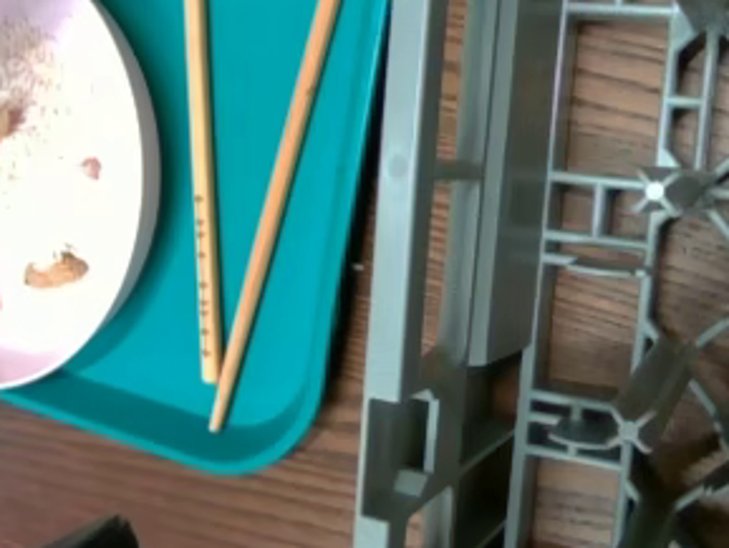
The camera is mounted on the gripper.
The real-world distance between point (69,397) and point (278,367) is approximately 10 centimeters.
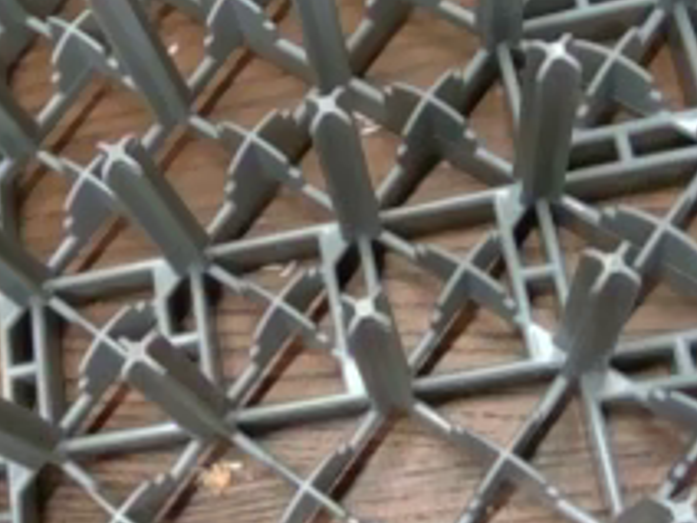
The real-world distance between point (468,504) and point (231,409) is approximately 7 centimeters.
